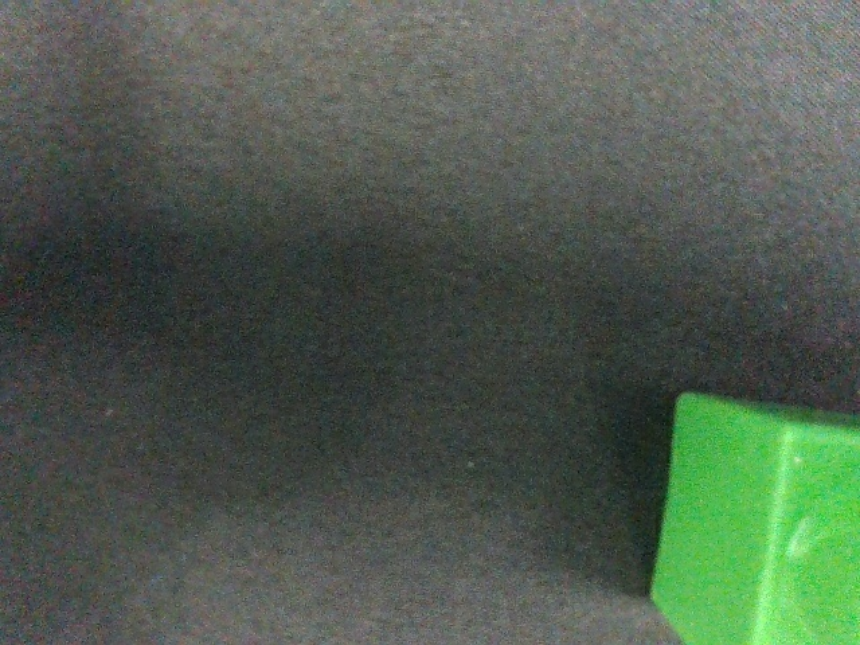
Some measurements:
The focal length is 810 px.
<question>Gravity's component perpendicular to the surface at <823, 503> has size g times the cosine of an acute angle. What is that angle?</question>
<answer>5°</answer>
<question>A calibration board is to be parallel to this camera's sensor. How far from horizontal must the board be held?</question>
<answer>2°</answer>
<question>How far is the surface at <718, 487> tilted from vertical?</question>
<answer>1°</answer>
